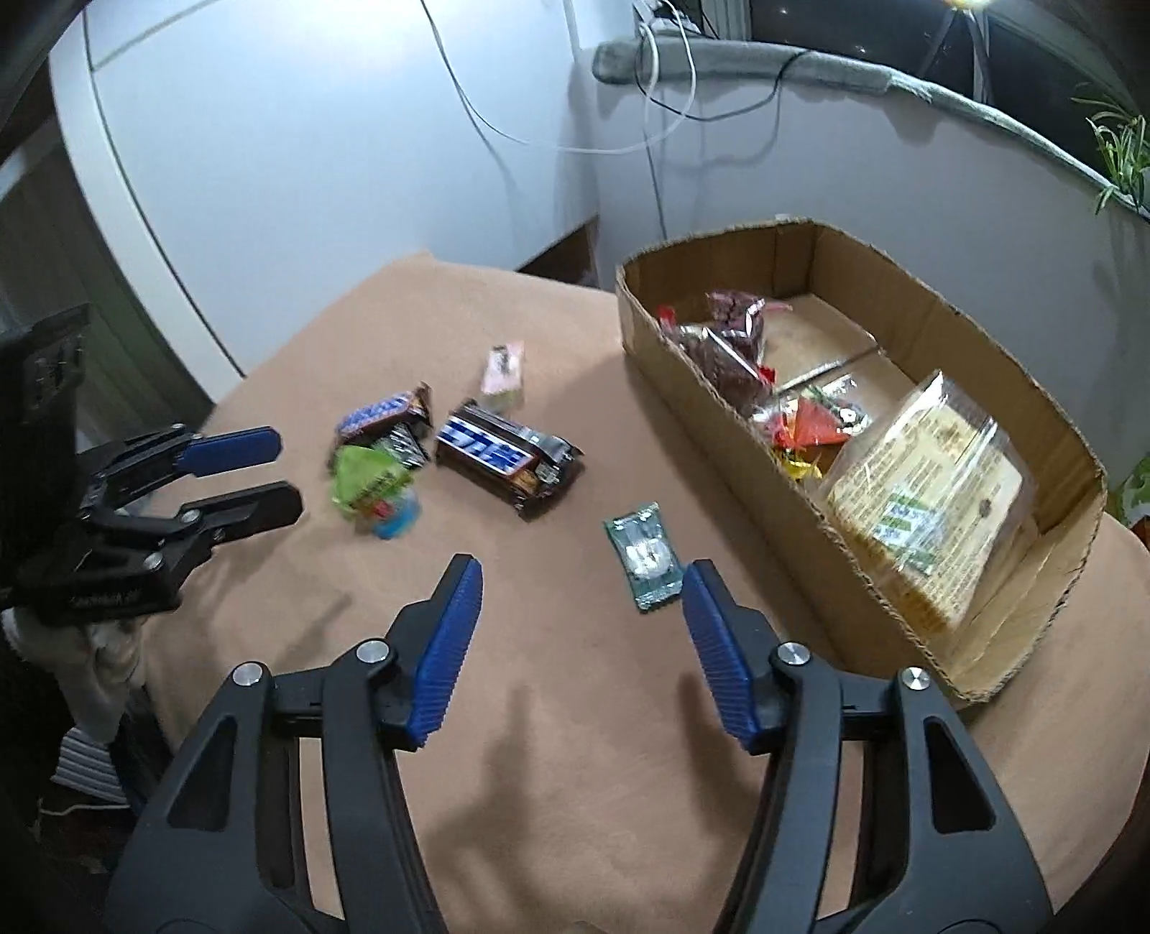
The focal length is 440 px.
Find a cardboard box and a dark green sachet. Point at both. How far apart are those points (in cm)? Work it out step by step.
Cardboard box: at (727, 409), depth ≈ 15.2 cm
Dark green sachet: at (645, 555), depth ≈ 18.6 cm
Offset across the image ≈ 6.4 cm
Depth offset = 18.6 - 15.2 = 3.4 cm
Straight-line distance = sqrt(offset across the image^2 + depth offset^2) = sqrt(6.4^2 + 3.4^2) = 7.2 cm
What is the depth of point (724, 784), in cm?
12.6
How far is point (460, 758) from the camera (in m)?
0.144
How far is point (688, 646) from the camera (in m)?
0.163
